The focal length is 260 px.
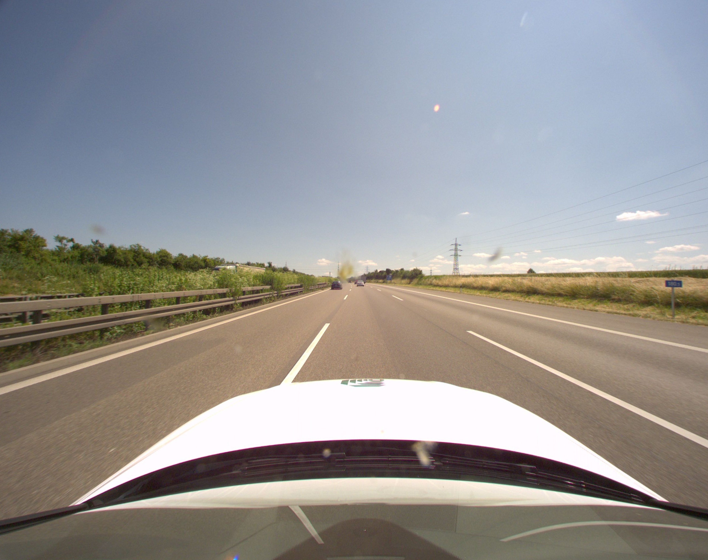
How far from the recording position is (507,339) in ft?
21.3

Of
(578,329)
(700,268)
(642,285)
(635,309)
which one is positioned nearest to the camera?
(578,329)

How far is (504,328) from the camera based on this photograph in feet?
26.0

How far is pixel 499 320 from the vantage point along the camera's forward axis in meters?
9.62

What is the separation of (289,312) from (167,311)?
4978 millimetres

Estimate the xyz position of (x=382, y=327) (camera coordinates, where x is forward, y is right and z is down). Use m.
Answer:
(8.26, 0.73, 1.53)

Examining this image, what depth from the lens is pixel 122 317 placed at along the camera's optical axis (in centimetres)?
675

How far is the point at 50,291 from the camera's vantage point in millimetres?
6885

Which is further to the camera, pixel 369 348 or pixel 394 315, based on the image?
pixel 394 315

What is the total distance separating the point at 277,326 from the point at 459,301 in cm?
1328

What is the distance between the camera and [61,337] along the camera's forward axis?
19.0 feet

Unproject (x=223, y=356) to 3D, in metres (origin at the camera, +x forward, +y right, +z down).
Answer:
(5.35, -2.74, 1.55)

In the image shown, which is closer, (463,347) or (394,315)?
(463,347)

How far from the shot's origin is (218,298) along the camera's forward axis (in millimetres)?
11306

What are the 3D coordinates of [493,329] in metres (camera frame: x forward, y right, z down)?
(7.83, 3.97, 1.49)

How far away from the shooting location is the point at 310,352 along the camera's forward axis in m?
5.63

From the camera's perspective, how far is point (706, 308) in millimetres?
10651

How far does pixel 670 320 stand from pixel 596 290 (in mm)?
7492

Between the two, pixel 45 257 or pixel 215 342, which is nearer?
pixel 215 342

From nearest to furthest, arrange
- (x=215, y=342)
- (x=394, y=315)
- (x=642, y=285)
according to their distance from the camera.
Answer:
(x=215, y=342), (x=394, y=315), (x=642, y=285)

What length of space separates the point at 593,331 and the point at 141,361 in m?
10.9

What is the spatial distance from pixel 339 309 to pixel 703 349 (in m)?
11.5

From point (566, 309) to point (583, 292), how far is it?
6.00 metres
